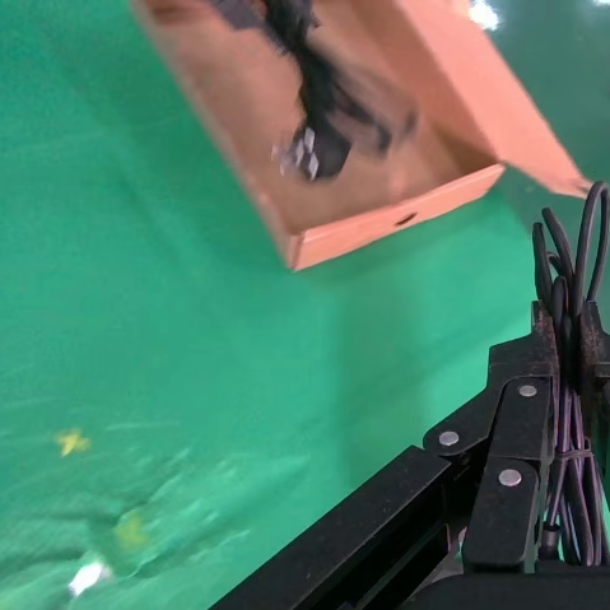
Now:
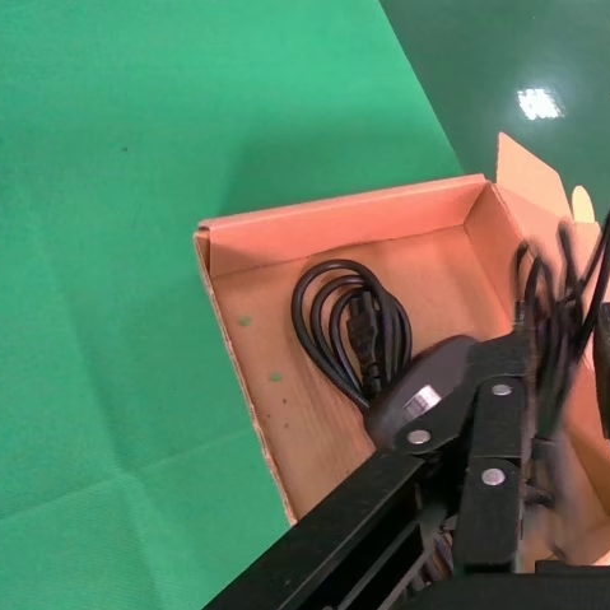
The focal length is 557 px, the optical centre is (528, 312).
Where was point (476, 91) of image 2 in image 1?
out of view
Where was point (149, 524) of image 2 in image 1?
[138, 162]
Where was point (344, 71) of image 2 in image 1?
out of view
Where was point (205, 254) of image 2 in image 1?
out of view
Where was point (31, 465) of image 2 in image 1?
[49, 120]
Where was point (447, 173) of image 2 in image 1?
out of view
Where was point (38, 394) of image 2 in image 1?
[42, 80]
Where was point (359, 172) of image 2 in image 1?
out of view
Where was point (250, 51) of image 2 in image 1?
out of view
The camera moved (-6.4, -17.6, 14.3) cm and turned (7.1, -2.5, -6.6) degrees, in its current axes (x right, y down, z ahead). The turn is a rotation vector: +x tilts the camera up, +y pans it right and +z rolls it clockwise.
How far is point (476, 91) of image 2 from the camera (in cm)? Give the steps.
Match in image 1: out of view, so can't triangulate
Estimated depth ≈ 142.3 cm
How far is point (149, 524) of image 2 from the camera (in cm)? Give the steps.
Match in image 1: (138, 162)
Lens distortion: small
With the camera's turn undone = (138, 162) rotated by (-7.1, 2.5, 6.6) degrees = (198, 197)
Shift in y = 197 - 524 = -327 px
Pixels from centre = 197 - 312 = -115 px
Depth = (focal length · move down - pixels from centre · move ahead) / shift = (557 · (-17.6) - (-115) · 14.3) / (-327) = (-9803.2 - (-1644.5)) / (-327) = -8158.7 / (-327) = 25.0 cm
